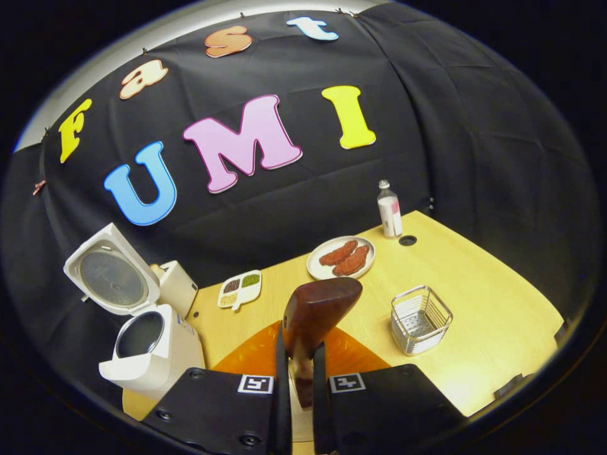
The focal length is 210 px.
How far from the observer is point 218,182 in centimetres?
64.8

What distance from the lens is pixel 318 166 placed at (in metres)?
0.72

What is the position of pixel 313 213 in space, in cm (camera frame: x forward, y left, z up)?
(77.2, -3.8, 5.9)

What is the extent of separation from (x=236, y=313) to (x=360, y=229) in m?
0.61

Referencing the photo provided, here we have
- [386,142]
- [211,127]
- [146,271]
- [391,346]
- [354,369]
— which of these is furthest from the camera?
[386,142]

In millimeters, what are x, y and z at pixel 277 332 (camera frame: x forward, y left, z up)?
(108, 16, -73)

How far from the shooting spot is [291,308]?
8.4 centimetres

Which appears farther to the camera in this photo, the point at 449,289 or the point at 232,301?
the point at 232,301

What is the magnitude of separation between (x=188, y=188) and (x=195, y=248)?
267mm

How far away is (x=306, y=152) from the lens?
688mm

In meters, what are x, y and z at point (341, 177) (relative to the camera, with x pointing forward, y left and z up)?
(0.751, -0.145, 0.220)

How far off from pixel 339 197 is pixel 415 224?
1.014 feet

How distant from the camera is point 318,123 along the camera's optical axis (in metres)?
0.66

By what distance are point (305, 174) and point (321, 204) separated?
0.14 metres

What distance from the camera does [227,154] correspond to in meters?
0.62

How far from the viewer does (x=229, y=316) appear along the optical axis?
0.52 meters

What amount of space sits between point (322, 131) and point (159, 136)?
2.006 ft

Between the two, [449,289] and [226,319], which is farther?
[226,319]

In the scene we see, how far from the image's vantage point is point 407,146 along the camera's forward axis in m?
0.78

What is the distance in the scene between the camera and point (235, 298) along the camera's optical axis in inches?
22.59

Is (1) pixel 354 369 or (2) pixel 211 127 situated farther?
(2) pixel 211 127

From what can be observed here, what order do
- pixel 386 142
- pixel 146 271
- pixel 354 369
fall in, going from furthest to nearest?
pixel 386 142 > pixel 146 271 > pixel 354 369

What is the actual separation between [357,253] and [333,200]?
279 mm
